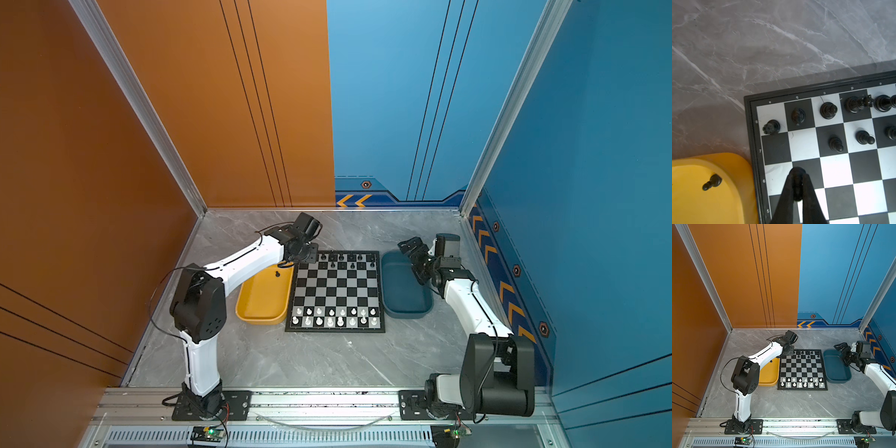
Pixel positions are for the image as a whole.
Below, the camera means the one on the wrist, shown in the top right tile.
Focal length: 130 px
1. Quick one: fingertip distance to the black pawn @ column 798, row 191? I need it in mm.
13 mm
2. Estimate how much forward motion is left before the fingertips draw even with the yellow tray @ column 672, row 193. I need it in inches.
2.1 in
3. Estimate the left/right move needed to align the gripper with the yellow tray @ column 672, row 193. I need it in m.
0.182 m to the left
